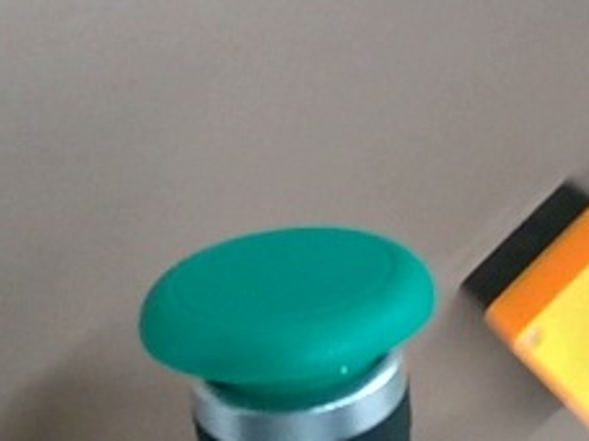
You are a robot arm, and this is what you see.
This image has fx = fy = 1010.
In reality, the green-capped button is 38 mm wide.
